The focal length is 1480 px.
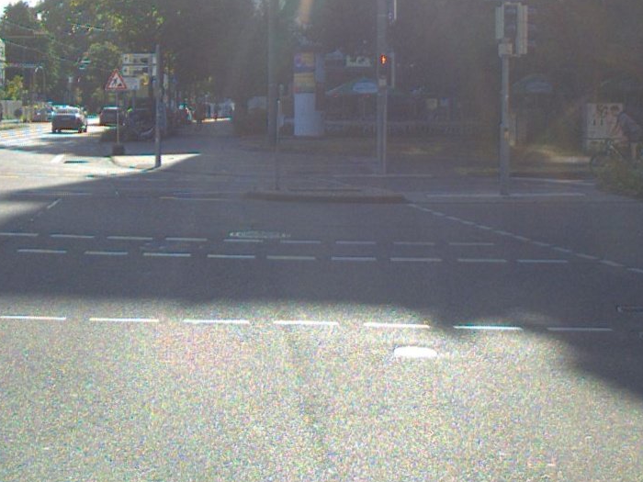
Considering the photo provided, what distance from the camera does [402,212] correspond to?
22384mm

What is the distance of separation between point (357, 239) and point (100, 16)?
61843 millimetres

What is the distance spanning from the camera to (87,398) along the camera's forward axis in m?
8.16

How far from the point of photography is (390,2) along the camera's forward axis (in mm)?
41596

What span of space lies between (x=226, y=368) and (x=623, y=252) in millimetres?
8935

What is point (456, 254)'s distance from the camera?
16.9 meters

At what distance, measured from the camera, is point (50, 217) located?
67.8ft

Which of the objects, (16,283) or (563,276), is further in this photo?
(563,276)

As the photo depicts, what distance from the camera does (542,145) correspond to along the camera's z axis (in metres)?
48.6

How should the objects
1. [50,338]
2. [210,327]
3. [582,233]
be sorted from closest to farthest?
1. [50,338]
2. [210,327]
3. [582,233]

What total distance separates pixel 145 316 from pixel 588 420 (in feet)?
14.4

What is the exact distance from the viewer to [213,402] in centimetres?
821

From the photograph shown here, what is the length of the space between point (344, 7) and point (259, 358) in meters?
37.0

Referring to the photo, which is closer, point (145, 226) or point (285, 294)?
point (285, 294)

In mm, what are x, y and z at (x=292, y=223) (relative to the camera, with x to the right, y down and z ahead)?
(-406, -229, 20495)

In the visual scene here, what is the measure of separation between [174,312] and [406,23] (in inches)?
1407

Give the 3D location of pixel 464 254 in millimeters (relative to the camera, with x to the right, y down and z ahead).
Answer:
(1609, 140, 16908)

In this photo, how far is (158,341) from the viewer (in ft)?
34.1

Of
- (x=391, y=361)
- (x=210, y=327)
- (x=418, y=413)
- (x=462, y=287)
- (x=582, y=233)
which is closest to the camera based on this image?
(x=418, y=413)

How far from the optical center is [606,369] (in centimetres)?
965

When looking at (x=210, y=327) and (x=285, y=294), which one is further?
(x=285, y=294)

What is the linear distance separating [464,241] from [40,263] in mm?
5783

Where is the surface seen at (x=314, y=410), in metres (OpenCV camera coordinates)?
(-0.04, 0.86, 8.02)
